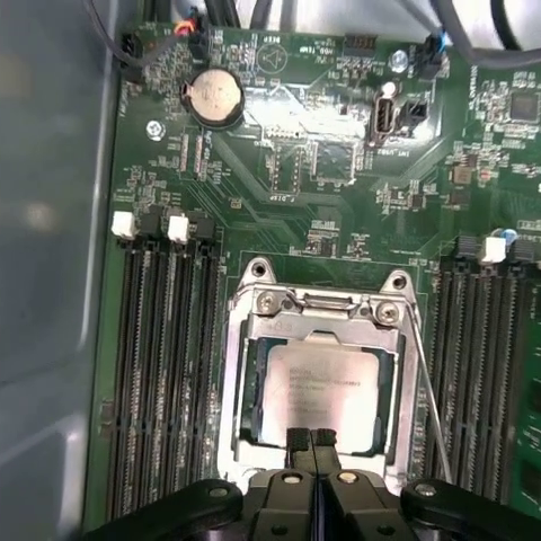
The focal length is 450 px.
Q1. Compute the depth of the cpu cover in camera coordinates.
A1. 17.1 cm

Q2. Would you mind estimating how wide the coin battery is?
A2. 2.4 cm

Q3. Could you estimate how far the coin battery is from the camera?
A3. 17.2 cm

